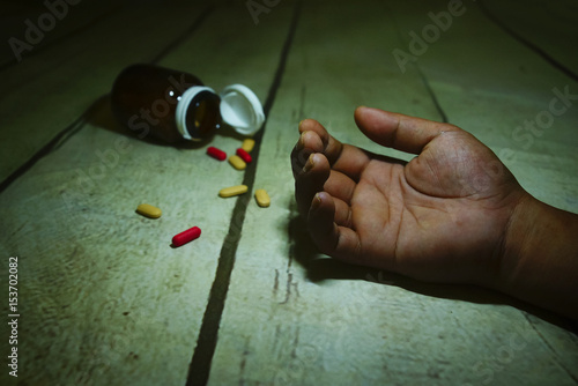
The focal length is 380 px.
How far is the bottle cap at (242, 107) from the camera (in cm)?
31.7
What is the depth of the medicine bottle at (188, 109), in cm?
29.6
